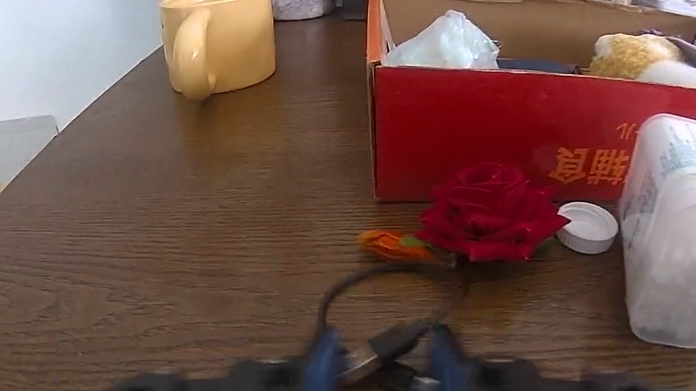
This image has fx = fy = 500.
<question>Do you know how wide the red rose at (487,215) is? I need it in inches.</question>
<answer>about 2.0 inches</answer>
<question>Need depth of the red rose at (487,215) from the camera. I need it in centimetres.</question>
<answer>about 19.1 centimetres</answer>
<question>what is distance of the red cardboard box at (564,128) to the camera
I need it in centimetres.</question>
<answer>about 21.6 centimetres</answer>
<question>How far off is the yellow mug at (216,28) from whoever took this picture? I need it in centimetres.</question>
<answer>about 33.8 centimetres</answer>
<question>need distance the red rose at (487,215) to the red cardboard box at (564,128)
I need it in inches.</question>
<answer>about 2.5 inches</answer>
